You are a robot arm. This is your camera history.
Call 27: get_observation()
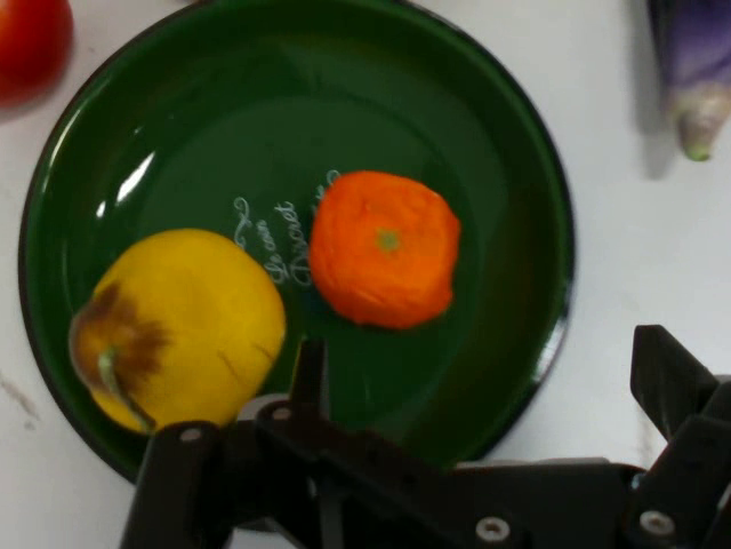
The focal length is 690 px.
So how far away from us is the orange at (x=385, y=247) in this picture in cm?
about 25.0 cm
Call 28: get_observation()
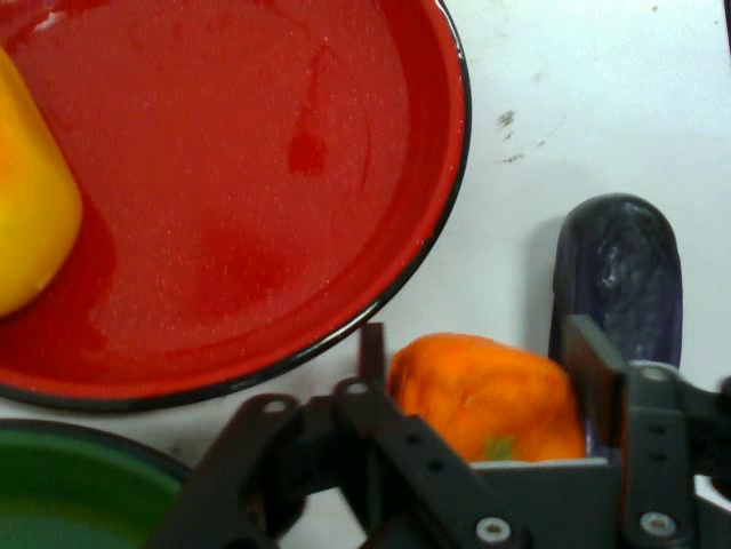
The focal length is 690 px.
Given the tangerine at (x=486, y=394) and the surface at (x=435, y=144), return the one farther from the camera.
the surface at (x=435, y=144)
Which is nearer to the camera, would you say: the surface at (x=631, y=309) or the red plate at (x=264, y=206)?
the surface at (x=631, y=309)
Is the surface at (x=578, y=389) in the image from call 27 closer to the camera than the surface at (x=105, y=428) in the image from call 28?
no
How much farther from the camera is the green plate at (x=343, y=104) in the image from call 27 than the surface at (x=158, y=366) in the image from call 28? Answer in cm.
7.5 cm
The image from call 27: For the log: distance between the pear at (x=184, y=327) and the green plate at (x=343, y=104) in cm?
about 13.1 cm
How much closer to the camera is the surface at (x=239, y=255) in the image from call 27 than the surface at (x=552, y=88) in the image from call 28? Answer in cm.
4.7 cm
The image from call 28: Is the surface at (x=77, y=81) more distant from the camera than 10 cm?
yes
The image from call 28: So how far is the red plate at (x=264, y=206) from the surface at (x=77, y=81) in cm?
about 9.5 cm
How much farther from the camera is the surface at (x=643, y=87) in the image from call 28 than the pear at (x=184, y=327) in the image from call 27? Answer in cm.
7.2 cm
